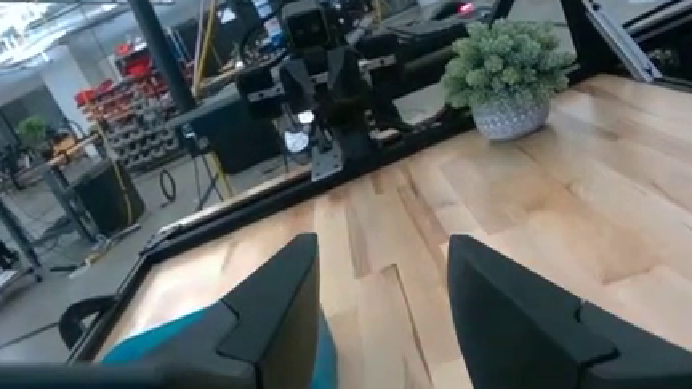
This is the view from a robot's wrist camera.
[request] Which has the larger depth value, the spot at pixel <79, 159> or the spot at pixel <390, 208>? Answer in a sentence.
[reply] I'd go with the spot at pixel <79, 159>.
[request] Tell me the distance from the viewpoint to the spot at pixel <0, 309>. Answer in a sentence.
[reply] The spot at pixel <0, 309> sits about 9.8 feet away.
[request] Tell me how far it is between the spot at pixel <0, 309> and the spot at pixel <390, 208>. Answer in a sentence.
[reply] I'd say 10.9 feet.
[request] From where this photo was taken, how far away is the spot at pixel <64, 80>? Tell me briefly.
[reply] Maybe 12.5 feet.
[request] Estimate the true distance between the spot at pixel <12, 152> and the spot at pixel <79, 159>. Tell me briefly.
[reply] About 1.7 feet, straight-line.
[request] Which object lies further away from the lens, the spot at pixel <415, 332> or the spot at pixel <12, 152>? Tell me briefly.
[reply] Looks like the spot at pixel <12, 152>.
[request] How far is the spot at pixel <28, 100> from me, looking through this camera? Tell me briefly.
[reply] Roughly 12.2 feet.
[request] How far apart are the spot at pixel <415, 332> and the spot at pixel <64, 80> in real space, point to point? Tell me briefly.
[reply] Straight line: 13.8 feet.
